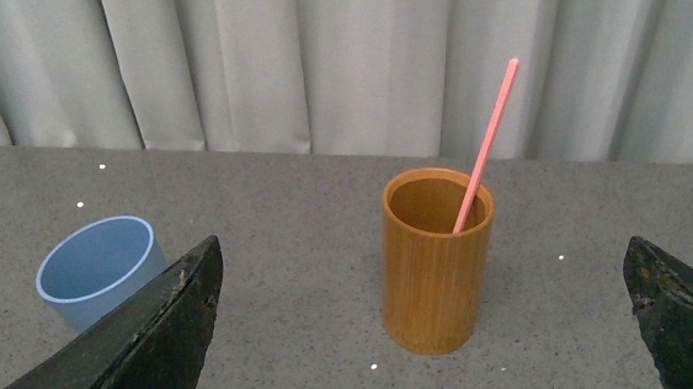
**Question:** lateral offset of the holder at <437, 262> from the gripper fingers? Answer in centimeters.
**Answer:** right by 3.6 centimeters

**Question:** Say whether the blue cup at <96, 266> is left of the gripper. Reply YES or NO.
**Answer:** YES

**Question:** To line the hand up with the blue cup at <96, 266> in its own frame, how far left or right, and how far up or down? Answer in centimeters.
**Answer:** left by 22.4 centimeters, then down by 20.5 centimeters

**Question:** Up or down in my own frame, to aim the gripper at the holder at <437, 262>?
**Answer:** down

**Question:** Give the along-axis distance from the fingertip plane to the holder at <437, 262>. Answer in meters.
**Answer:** 0.178 meters

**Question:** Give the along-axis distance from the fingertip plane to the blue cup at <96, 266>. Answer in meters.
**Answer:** 0.201 meters

